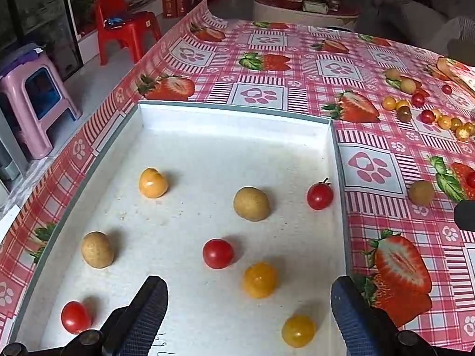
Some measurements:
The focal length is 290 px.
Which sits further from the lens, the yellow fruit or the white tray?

The white tray is the farther one.

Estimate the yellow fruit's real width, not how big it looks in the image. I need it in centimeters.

Close to 2.6 centimeters.

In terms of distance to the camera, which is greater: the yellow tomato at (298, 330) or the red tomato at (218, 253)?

Farther: the red tomato

